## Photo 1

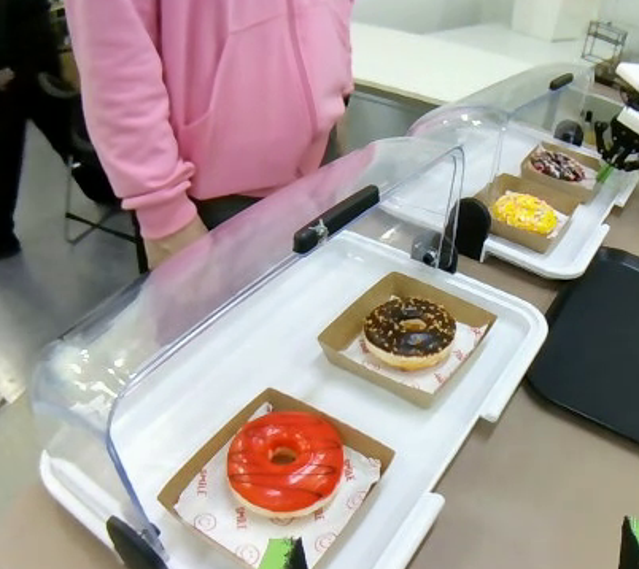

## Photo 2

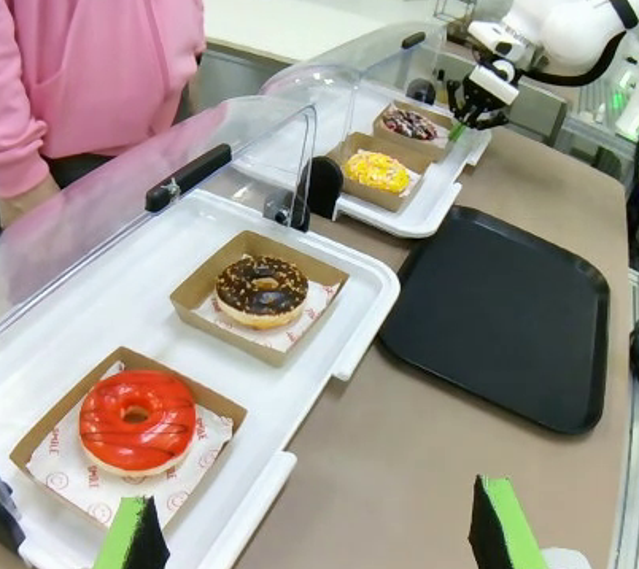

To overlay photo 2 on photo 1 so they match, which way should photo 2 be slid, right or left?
Right
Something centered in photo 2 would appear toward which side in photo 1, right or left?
Right
